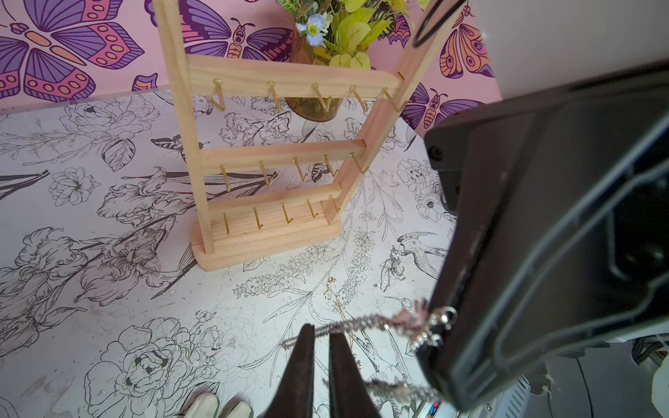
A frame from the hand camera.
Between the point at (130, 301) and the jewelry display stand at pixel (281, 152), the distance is 26.9 cm.
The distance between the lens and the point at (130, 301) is 30.4 cm.
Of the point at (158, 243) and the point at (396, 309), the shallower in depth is the point at (158, 243).
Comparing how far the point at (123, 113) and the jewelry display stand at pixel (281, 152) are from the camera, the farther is the point at (123, 113).
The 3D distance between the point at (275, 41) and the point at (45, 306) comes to 65.3 cm.
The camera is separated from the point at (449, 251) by 6.9 cm.
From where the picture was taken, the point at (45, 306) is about 27.7 cm away.
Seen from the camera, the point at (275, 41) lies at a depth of 61.9 cm.
